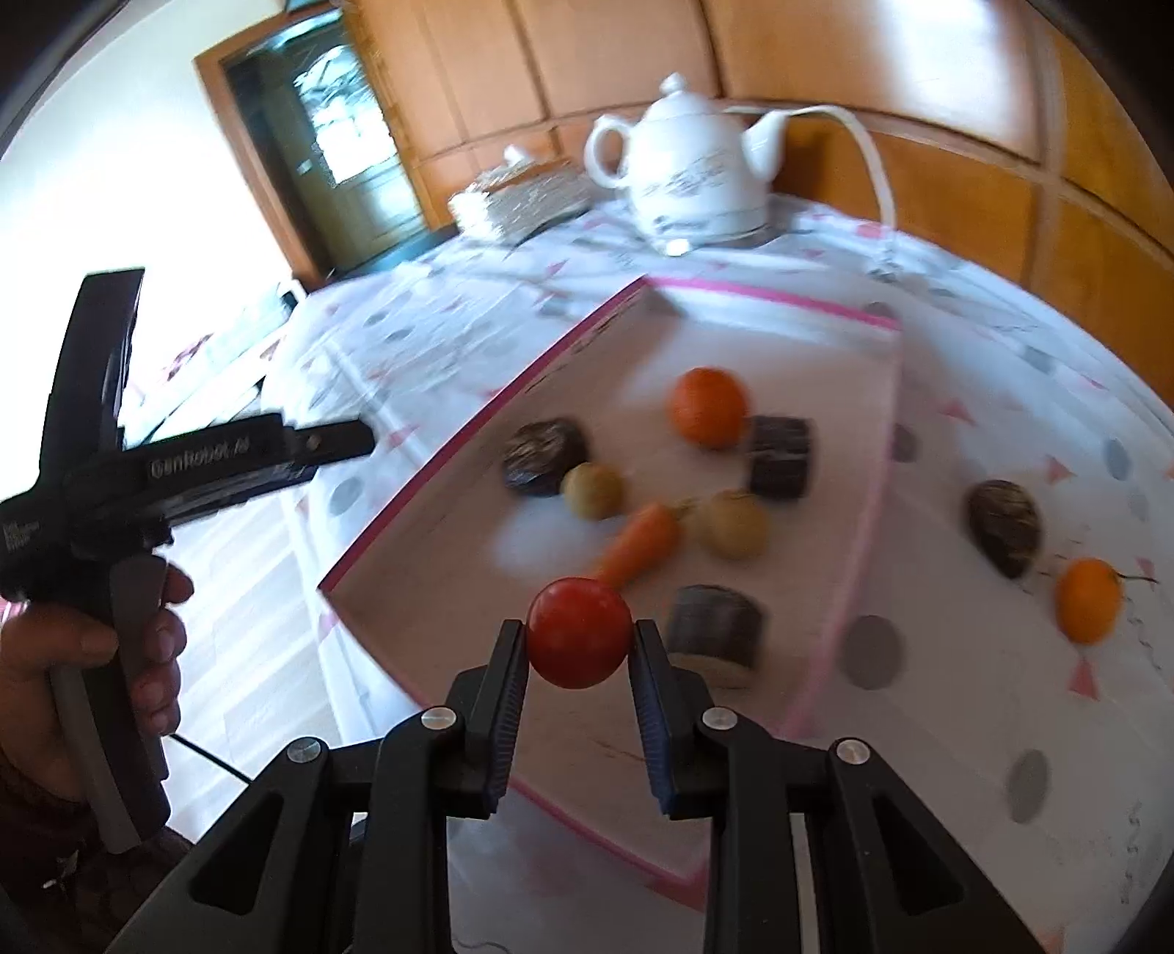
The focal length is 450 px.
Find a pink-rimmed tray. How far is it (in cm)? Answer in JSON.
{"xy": [458, 555], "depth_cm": 20.9}
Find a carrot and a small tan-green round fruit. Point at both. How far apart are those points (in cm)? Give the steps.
Carrot: pixel (650, 538), depth ≈ 16.9 cm
Small tan-green round fruit: pixel (593, 488), depth ≈ 18.7 cm
Gap in the image plane ≈ 2.9 cm
Depth gap = 18.7 - 16.9 = 1.8 cm
Distance = √(gap in the image plane² + depth gap²) = √(2.9² + 1.8²) = 3.4 cm
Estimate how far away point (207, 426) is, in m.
0.102
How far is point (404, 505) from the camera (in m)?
0.207
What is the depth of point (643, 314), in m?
0.308
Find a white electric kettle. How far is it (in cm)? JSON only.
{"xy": [695, 177], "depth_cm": 32.4}
